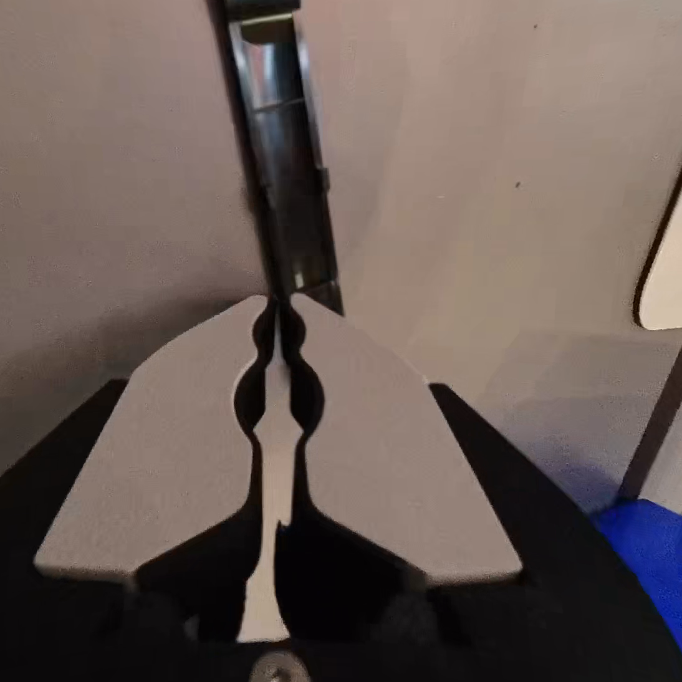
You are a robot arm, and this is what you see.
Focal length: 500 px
- How much distance lies between pixel (74,438) and pixel (113,368), point to point in mm? Tell me briefly.
- Best guess: 47 mm.
- Which sits in front relative to the camera, pixel (179,465) or pixel (436,4)? Tell me briefly.
- I'd say pixel (179,465).
- What depth would a depth sensor at the camera report for pixel (634,40) in mm? Tell me briefly.
- About 208 mm.
- Depth estimate for pixel (80,299), please. (in mm) Tell me briefly.
- Depth: 110 mm.
- Work out how far pixel (74,438) is from the camera's viewpoint. (in mm) Tell me briefly.
- Pixel (74,438) sits about 77 mm away.
- camera to pixel (315,128) distance pls
(in mm) Tell me briefly.
- It's about 127 mm away.
